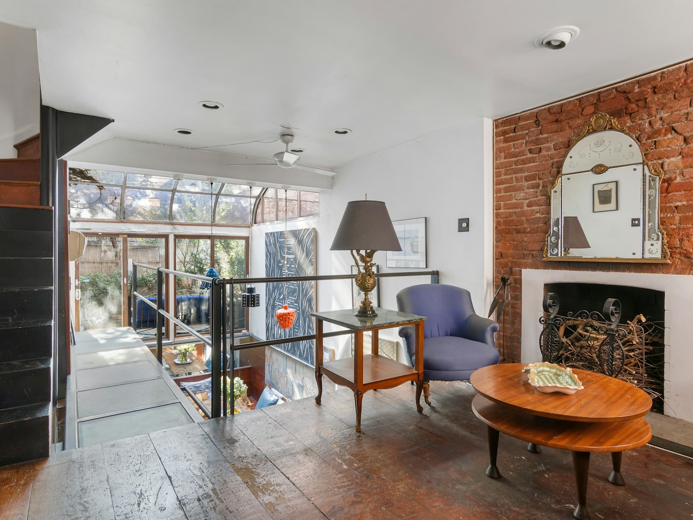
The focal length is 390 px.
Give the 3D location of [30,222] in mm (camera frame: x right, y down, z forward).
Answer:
(-1874, -221, 2284)

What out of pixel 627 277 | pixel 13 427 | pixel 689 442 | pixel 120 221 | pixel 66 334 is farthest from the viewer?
pixel 120 221

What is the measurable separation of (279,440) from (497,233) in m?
2.68

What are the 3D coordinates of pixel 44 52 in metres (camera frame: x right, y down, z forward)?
(-1.91, -1.31, 2.44)

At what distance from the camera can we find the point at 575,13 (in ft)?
6.89

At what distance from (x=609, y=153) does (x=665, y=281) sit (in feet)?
3.32

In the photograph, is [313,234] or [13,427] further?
[313,234]

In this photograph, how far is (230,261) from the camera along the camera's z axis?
8462 mm

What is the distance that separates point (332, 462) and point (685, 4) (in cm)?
299

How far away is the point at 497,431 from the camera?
189 centimetres

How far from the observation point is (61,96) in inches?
122

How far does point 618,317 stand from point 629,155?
3.90ft

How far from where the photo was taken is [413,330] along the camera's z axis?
2.74 m

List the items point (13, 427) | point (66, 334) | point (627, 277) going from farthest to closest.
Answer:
point (66, 334) → point (627, 277) → point (13, 427)

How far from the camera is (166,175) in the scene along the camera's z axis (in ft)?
15.3

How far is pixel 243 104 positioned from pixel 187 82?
1.72ft

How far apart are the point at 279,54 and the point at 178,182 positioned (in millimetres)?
5494

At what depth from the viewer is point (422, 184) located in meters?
4.31

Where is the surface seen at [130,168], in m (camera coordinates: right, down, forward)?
(-2.42, -1.03, 4.32)

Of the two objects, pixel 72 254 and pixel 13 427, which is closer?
pixel 13 427

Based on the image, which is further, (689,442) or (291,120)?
(291,120)

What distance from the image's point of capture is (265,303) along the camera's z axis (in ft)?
26.7

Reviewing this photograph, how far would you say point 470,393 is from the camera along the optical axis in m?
3.03
